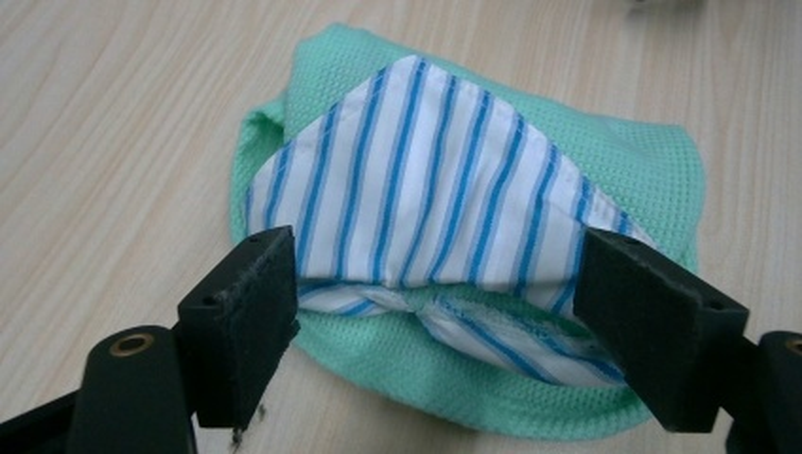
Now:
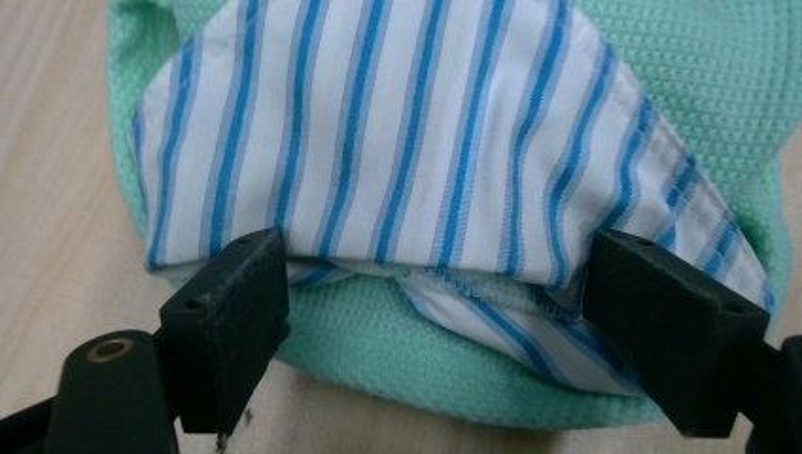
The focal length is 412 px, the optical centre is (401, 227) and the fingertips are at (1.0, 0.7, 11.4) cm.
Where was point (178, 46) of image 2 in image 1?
[282, 145]
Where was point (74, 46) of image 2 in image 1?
[204, 139]
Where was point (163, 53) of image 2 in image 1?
[269, 150]
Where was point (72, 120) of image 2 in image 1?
[197, 190]
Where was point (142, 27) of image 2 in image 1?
[259, 134]
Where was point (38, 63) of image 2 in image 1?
[178, 149]
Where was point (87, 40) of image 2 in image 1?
[213, 138]
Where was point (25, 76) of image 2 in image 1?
[168, 158]
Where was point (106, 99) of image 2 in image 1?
[229, 178]
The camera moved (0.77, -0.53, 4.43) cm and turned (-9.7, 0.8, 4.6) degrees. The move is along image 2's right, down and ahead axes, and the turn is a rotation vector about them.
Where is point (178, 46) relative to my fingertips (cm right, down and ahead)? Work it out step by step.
Same point in image 1: (282, 145)
Lens distortion: small
With the camera's turn undone = (282, 145) rotated by (9.7, -0.8, -4.6) degrees = (260, 80)
Shift in x = 260 − 178 = 82 px
Pixels from centre = 260 − 401 = -141 px
Depth = (focal length × move right − pixels from centre × move ahead) / shift = (412 × 0.77 − (-141) × 4.43) / 82 = (317.24 − (-624.63)) / 82 = 941.87 / 82 = 11.5 cm
Right of the camera = (x − centre x) × depth / focal length = (178 − 401) × 11.5 / 412 = -6.2 cm
Down from the camera = (y − centre y) × depth / focal length = (46 − 227) × 11.5 / 412 = -5.1 cm
Offset = (right, down, depth) − fingertips = (-6.2, -5.1, 11.5) − (1.0, 0.7, 11.4) = (-7.2, -5.8, 0.1) cm
Between the fingers? no
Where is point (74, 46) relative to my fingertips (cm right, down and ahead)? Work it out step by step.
Same point in image 1: (204, 139)
Lens distortion: small
With the camera's turn undone = (204, 139) rotated by (9.7, -0.8, -4.6) degrees = (177, 79)
Shift in x = 177 − 74 = 103 px
Pixels from centre = 177 − 401 = -224 px
Depth = (focal length × move right − pixels from centre × move ahead) / shift = (412 × 0.77 − (-224) × 4.43) / 103 = (317.24 − (-992.32)) / 103 = 1309.56 / 103 = 12.7 cm
Right of the camera = (x − centre x) × depth / focal length = (74 − 401) × 12.7 / 412 = -10.1 cm
Down from the camera = (y − centre y) × depth / focal length = (46 − 227) × 12.7 / 412 = -5.6 cm
Offset = (right, down, depth) − fingertips = (-10.1, -5.6, 12.7) − (1.0, 0.7, 11.4) = (-11.1, -6.3, 1.3) cm
Between the fingers? no
